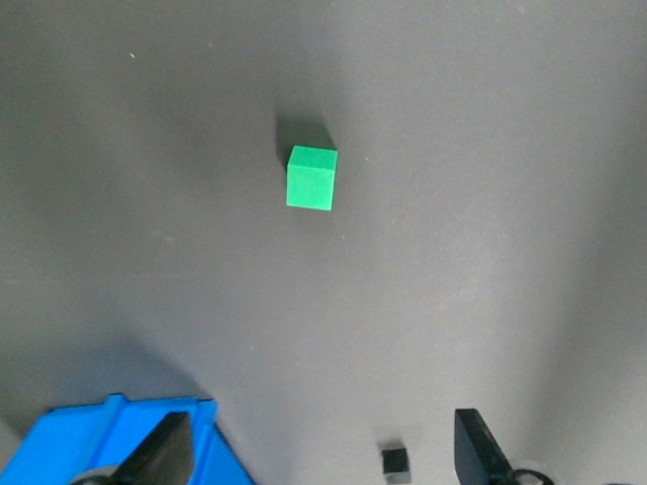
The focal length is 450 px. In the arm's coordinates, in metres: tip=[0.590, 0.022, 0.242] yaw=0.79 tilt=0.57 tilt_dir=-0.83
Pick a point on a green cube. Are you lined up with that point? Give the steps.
Green cube: at (309, 178)
Where the gripper would land: (348, 159)
Gap right in the image ≈ -0.028 m
Gap up in the image ≈ -0.001 m
Image right, in the arm's axes = (cos(yaw), sin(yaw)) = (cos(0.79), sin(0.79)) = (0.704, 0.710)
Image up, in the arm's axes = (-sin(yaw), cos(yaw)) = (-0.710, 0.704)
Move = gap right * image right + gap up * image up = -0.028 * (0.704, 0.710) + (-0.001) * (-0.710, 0.704) = (-0.019, -0.021) m
Goal = tip + move = (0.590, 0.022) + (-0.019, -0.021) = (0.571, 0.001) m
Distance to move = sqrt((-0.019)^2 + (-0.021)^2) = 0.028 m
Lined up (within 0.02 m)? 0.028 >= 0.02, so no
